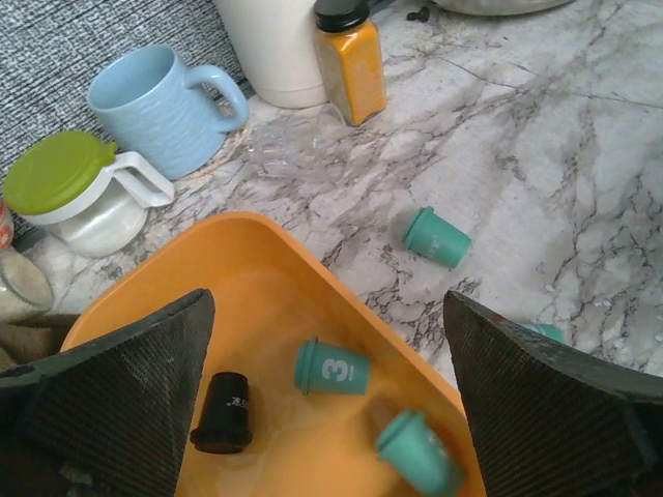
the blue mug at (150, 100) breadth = 0.122 m
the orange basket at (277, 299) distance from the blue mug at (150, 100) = 0.195 m
